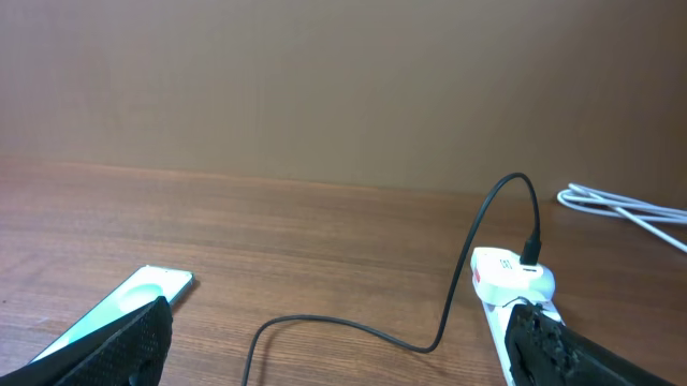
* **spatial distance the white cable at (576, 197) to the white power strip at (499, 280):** 37.3 cm
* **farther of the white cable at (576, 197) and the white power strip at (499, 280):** the white cable
